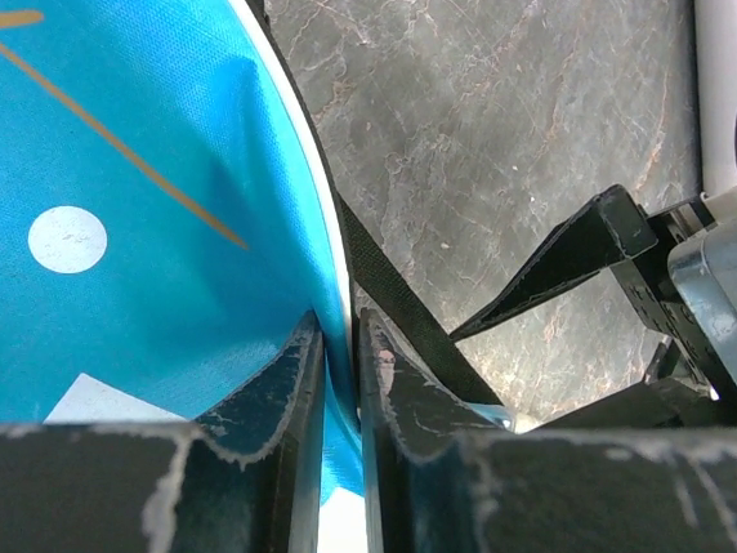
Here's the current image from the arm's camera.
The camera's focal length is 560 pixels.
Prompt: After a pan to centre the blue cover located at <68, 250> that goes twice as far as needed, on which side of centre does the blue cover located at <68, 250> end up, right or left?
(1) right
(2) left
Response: 1

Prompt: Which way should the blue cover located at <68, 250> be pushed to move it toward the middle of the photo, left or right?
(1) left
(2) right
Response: 2

